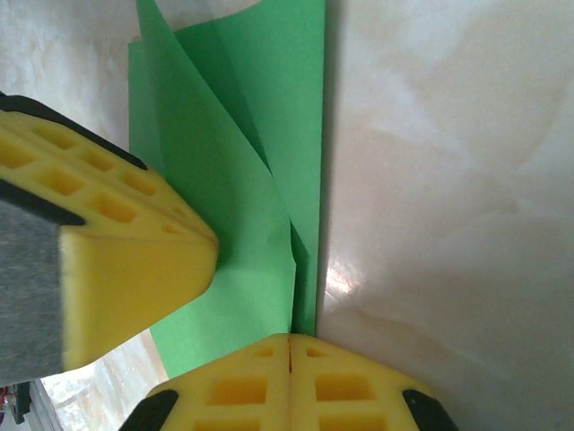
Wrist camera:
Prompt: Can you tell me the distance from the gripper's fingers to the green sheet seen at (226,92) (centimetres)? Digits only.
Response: 7.3

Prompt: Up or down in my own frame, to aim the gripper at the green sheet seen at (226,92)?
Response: up

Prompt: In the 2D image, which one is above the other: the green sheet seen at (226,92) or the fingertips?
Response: the green sheet seen at (226,92)

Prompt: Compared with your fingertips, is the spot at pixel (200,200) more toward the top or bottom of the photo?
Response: top

